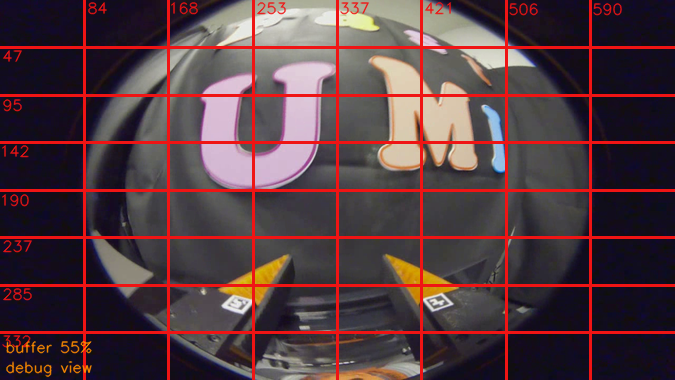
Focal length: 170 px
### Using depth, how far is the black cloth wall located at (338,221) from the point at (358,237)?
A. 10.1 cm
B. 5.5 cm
B.

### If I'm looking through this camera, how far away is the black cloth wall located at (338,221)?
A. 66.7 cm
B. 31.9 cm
B.

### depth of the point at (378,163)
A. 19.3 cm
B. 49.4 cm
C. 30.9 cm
C.

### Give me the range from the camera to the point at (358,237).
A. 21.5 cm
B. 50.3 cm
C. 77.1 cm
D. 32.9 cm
D.

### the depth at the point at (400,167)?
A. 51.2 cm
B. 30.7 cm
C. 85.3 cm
B.

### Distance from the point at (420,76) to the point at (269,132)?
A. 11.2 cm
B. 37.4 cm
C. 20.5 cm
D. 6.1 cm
B.

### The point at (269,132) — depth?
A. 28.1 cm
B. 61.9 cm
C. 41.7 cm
A.

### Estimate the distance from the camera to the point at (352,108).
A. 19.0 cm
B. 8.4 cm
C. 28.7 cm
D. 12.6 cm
C.

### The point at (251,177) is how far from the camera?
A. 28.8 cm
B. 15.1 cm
A.

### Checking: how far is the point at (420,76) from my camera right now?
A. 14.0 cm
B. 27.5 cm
B.

